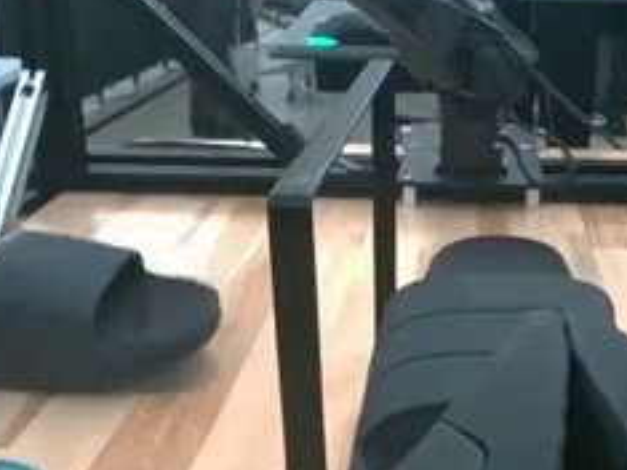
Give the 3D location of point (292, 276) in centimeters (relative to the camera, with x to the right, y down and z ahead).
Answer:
(-0.4, 1.0, 22.1)

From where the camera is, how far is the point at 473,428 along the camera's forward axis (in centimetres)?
7.2

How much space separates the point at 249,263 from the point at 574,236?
24.7 centimetres

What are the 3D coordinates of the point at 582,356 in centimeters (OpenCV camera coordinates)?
(2.8, 1.3, 8.7)

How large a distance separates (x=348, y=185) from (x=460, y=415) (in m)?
0.690

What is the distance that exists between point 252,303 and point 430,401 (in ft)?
0.995

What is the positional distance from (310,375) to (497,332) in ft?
0.332

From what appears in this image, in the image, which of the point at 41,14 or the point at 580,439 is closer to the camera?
the point at 580,439

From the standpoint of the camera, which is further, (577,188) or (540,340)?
(577,188)

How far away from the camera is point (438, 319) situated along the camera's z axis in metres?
0.321

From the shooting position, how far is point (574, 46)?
107.7 cm

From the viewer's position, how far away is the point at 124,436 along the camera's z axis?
0.448 meters

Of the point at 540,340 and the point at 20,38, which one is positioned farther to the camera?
the point at 20,38

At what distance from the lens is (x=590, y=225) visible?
2.217 feet

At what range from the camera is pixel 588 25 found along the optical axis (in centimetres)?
106.7

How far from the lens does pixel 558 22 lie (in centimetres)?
107.5

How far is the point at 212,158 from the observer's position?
0.828 m

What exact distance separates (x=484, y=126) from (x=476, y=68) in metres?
0.061

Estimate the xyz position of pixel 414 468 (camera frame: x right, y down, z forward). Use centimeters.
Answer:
(0.8, 1.8, 6.7)

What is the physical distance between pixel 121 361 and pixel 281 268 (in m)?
0.289

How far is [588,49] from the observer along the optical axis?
3.517 ft
